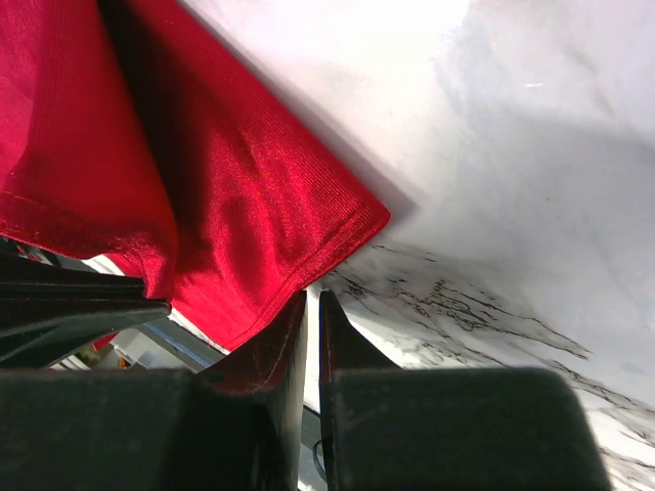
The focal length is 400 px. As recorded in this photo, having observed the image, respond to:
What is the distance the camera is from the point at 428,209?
91 millimetres

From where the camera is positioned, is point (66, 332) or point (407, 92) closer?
point (407, 92)

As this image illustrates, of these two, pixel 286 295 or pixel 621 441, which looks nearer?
pixel 621 441

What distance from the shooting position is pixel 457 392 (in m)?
0.033

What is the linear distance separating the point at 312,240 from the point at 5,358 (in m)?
0.134

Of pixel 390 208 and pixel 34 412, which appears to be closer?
pixel 34 412

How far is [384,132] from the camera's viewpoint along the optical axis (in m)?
0.083

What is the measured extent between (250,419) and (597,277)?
0.231ft

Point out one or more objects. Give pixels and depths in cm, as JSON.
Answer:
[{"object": "napkin", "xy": [226, 205], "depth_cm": 13.4}]

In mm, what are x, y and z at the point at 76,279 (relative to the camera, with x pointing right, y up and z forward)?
(-92, -12, 144)

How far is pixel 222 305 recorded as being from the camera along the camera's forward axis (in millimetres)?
213

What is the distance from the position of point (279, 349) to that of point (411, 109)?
58 millimetres

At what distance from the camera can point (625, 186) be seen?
0.209 feet

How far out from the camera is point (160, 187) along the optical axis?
0.127 meters

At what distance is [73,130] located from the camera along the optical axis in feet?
0.320

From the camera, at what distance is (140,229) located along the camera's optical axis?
12.2cm

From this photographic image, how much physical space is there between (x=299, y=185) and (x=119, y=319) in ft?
0.336

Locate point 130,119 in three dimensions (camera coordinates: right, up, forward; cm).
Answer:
(-5.5, 3.5, 11.0)
